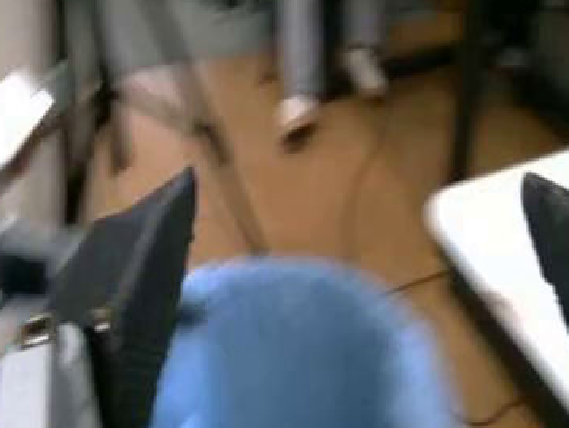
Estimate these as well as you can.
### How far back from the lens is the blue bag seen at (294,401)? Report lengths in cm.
Depth: 31.3 cm.

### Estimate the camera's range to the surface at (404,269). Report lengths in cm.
It's 150.0 cm away.

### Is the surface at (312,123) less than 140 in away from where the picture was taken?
yep

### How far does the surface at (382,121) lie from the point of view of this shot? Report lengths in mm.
Somewhere near 2075 mm.

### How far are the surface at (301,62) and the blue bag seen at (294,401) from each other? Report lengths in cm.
173.8 cm

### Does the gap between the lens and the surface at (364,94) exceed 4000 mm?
nope

